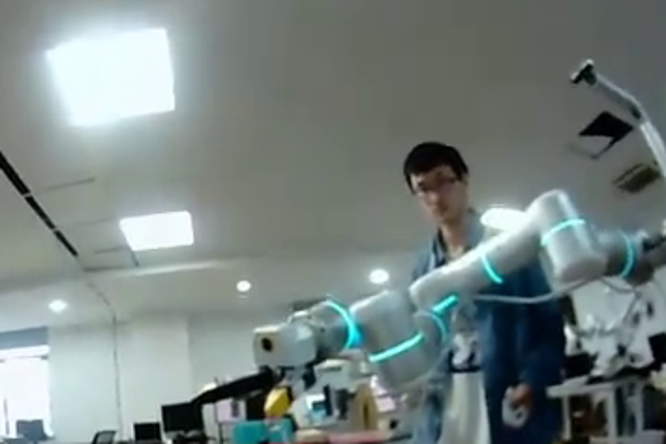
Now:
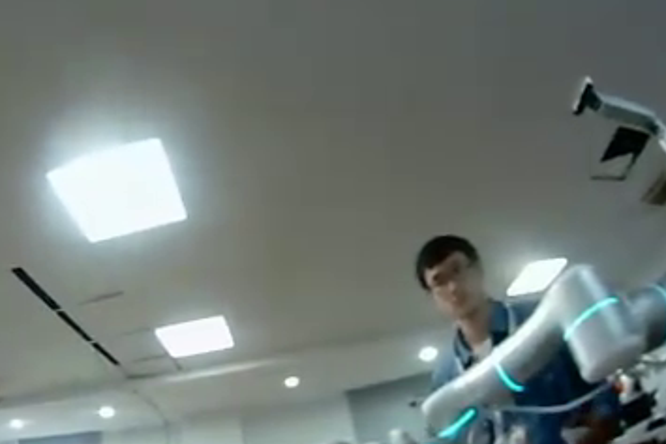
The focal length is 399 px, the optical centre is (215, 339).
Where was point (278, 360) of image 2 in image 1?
[234, 263]
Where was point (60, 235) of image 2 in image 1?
[45, 117]
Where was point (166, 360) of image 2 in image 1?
[124, 253]
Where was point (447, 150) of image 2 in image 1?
[434, 89]
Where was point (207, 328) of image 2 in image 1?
[171, 223]
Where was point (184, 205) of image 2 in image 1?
[175, 94]
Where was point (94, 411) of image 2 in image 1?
[46, 305]
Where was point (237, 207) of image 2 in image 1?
[224, 105]
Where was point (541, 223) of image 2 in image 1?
[509, 175]
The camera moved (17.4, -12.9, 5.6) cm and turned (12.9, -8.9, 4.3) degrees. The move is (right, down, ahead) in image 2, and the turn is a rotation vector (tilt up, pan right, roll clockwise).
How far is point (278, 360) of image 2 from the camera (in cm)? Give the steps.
Same point in image 1: (234, 263)
Lens distortion: small
With the camera's turn undone = (234, 263) rotated by (-12.9, 8.9, -4.3) degrees = (294, 350)
Disparity in x = 294 − 278 = 16 px
Pixels from centre = 294 − 215 = 79 px
Depth = (focal length × move right − pixels from centre × move ahead) / disparity = (399 × 17.4 − 79 × 5.6) / 16 = (6942.6 − 442.4) / 16 = 6500.2 / 16 = 406.3 cm
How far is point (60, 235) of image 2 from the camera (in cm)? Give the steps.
Same point in image 1: (45, 117)
Lens distortion: too large to triangulate
Estimated depth ≈ 213.6 cm
